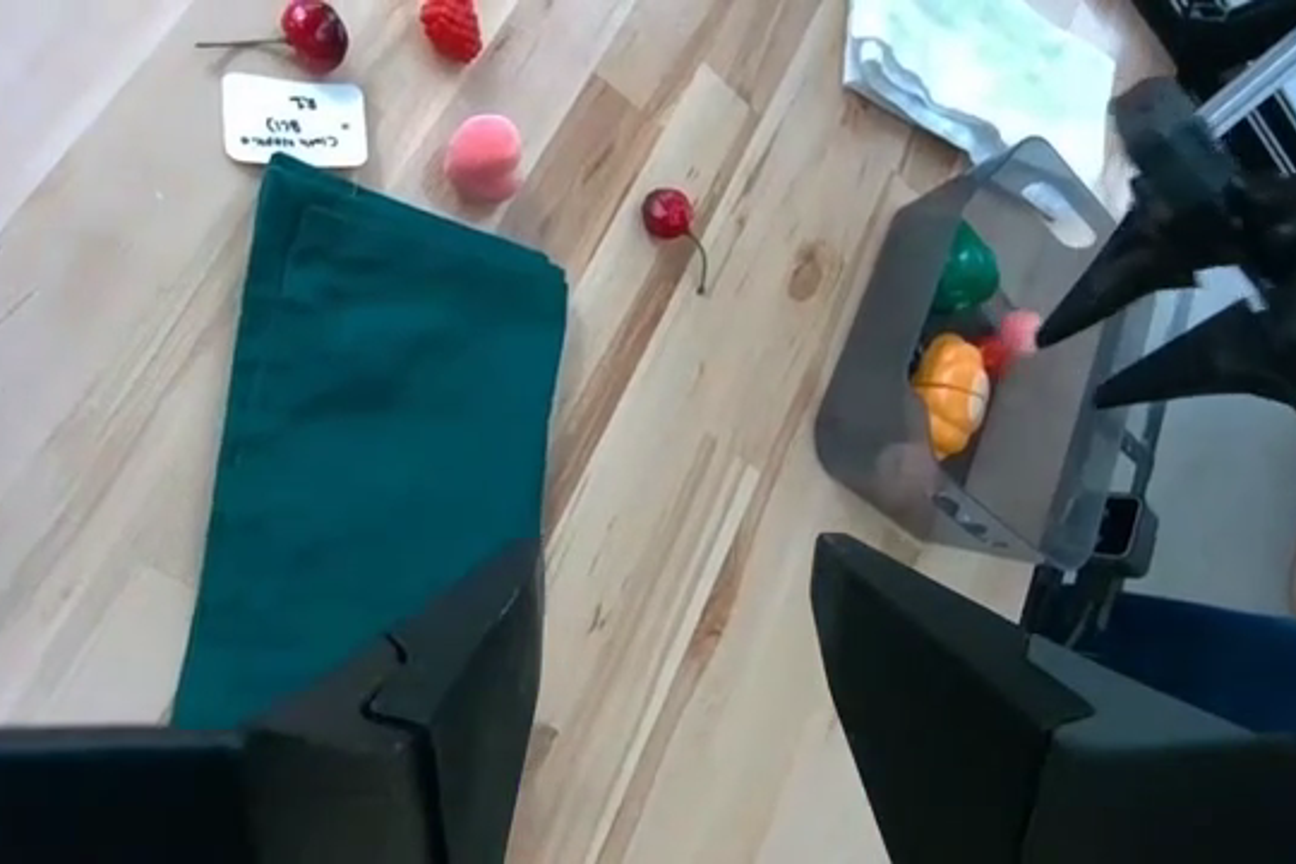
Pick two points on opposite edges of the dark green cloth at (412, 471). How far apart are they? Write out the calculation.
True size ≈ 12.1 cm
Edges: (223, 440), (540, 492)
Size in the image = √((540 - 223)² + (492 - 440)²) = 321 px
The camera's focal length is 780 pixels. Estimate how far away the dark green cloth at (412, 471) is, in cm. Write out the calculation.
Distance from the camera = focal length × true size / size in the image = 780 × 12.1 / 321 = 29.4 cm
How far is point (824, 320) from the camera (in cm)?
42.8
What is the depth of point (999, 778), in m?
0.064
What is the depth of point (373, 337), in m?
0.296
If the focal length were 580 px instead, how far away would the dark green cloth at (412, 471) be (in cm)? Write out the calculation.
Distance from the camera = focal length × true size / size in the image = 580 × 12.1 / 321 = 21.9 cm
